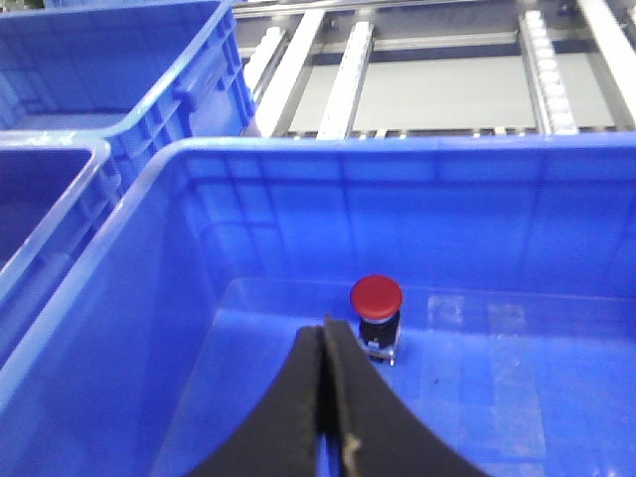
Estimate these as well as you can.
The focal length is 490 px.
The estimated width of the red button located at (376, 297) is 3.8 centimeters.
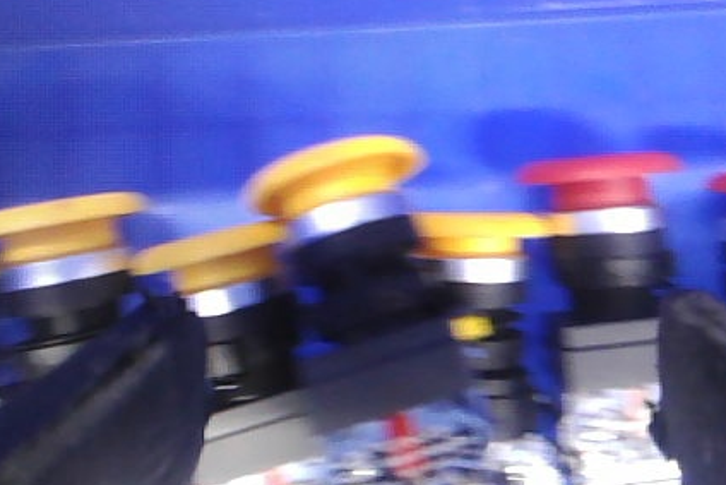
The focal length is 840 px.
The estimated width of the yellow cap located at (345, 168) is 1.1 centimeters.
